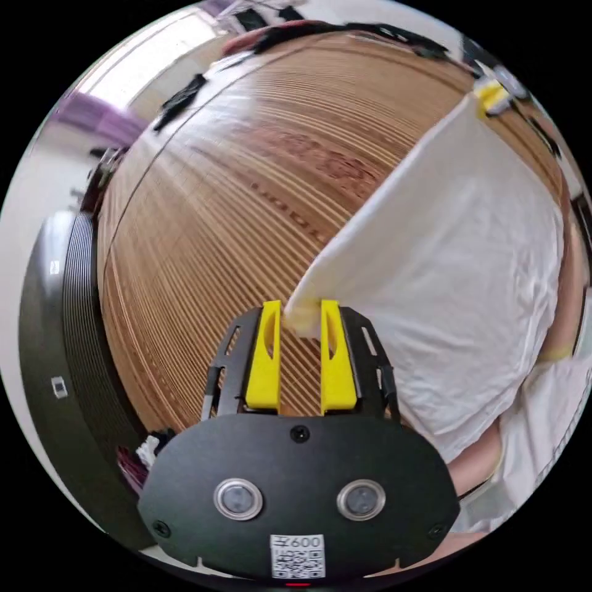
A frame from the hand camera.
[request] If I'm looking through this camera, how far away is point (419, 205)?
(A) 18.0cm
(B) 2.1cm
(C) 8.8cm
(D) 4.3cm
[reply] A
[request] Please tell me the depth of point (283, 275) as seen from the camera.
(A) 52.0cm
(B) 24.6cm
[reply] B
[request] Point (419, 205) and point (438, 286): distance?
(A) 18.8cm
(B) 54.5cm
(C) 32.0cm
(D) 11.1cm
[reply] D
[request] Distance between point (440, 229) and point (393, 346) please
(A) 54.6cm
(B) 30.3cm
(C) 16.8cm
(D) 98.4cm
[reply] C
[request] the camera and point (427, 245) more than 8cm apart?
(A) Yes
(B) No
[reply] A
